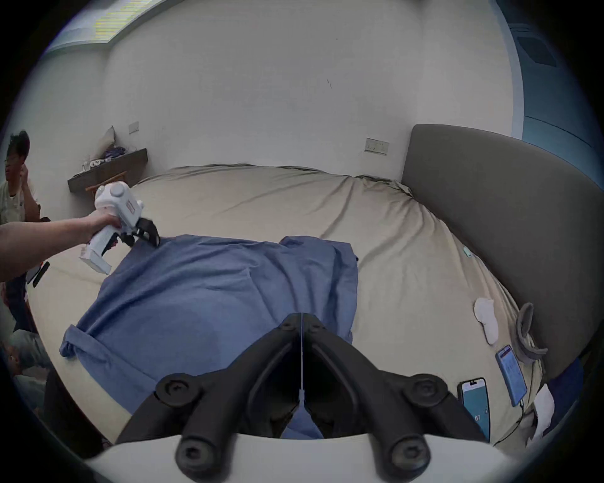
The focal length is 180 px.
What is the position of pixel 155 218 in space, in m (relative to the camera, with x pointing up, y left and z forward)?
(0.088, 0.552, 0.528)

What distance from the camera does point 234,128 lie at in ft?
3.600

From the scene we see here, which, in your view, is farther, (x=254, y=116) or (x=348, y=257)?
(x=254, y=116)

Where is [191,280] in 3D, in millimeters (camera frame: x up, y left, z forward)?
(-80, 231, 325)

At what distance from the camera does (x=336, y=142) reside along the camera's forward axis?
44.64 inches

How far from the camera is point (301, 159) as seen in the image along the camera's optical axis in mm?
1222

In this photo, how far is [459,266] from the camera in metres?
0.430

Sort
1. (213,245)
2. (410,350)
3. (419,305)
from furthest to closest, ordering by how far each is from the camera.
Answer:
(213,245) > (419,305) > (410,350)

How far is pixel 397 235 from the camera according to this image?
550mm

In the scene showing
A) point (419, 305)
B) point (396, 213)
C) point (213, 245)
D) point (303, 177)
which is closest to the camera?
point (419, 305)

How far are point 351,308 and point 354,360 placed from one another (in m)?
0.259

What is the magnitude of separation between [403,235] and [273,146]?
1072 millimetres

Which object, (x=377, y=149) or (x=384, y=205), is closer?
(x=384, y=205)

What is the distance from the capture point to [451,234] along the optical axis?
0.610m

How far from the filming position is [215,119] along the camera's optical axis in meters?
1.047

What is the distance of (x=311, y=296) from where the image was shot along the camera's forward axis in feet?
1.040

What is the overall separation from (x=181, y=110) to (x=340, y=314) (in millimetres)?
1721

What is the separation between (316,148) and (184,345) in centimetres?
130.3

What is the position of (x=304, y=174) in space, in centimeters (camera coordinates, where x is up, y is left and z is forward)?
(43.7, -1.4, 110.9)

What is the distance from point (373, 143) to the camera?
110.4cm

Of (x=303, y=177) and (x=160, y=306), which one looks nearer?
(x=160, y=306)

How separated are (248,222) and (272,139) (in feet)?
2.972

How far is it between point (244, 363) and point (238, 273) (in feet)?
1.025
